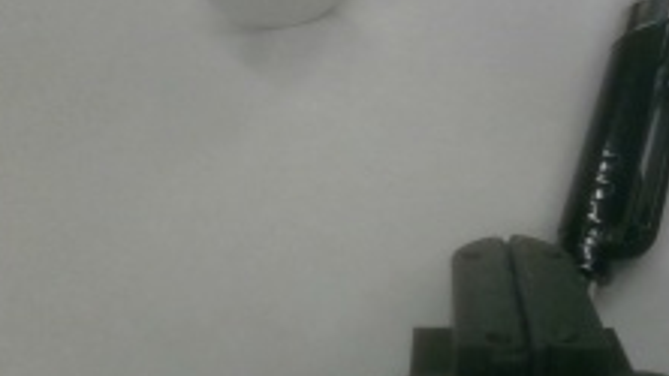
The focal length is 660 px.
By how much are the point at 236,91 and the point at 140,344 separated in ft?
0.17

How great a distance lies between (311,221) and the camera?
0.413 feet

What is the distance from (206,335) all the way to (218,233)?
0.064 ft

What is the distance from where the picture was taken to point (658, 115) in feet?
0.35

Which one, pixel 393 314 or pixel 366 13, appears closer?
pixel 393 314

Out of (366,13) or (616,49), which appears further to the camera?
(366,13)

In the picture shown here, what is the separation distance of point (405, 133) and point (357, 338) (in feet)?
0.13

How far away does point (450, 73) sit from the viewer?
12.9 cm

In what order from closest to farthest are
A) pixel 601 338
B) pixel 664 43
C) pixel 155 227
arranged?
pixel 601 338 < pixel 664 43 < pixel 155 227

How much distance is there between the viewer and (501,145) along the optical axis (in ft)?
0.39

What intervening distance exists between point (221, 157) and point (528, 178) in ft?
0.20

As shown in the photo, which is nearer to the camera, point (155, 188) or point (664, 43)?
point (664, 43)

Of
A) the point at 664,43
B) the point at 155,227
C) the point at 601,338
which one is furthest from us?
the point at 155,227

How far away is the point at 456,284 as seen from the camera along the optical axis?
86 mm

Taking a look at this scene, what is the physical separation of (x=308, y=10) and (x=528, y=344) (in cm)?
8.9

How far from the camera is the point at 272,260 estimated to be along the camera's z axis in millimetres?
125

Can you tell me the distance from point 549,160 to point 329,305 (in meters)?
0.05

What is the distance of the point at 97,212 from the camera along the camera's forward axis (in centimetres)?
14.0

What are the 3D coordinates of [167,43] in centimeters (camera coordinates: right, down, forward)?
(-3.4, -3.0, 15.0)

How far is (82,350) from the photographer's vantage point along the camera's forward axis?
12.9 centimetres

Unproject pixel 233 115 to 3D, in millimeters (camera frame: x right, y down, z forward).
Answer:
(-19, -14, 139)

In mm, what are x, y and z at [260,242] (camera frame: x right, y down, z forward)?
(-13, 10, 127)

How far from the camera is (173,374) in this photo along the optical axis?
0.12 meters
